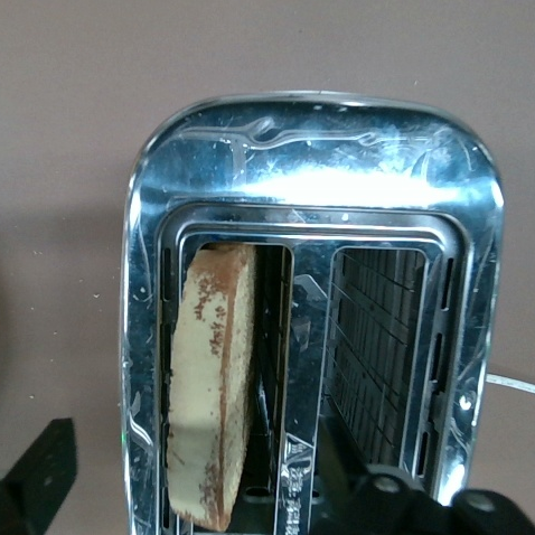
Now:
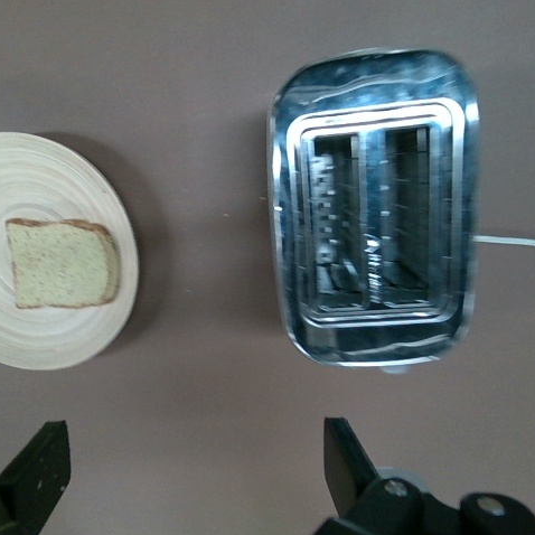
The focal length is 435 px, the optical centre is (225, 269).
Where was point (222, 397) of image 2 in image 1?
out of view
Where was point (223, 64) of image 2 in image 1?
[110, 77]
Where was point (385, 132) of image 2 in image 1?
[339, 251]
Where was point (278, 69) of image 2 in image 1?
[190, 99]
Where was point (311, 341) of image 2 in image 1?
out of view
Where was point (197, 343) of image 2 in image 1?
hidden
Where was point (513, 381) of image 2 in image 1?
out of view
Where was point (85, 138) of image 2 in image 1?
out of view
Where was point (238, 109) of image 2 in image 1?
[127, 147]
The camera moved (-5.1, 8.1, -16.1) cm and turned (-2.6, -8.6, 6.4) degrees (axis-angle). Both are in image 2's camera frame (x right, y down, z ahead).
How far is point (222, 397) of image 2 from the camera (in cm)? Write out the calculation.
Match in image 1: out of view, so can't triangulate
Depth by eye ≈ 59.0 cm
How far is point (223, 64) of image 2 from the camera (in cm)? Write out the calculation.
Match in image 1: (110, 77)
Lens distortion: small
With the camera's turn undone = (110, 77) rotated by (2.6, 8.6, -6.4) degrees = (155, 70)
Disparity in x = 155 - 223 = -68 px
Pixels from centre = 155 - 225 = -70 px
Depth = (focal length × move right - pixels from centre × move ahead) / disparity = (435 × (-5.1) - (-70) × (-16.1)) / (-68) = (-2218.5 - 1127) / (-68) = -3345.5 / (-68) = 49.2 cm
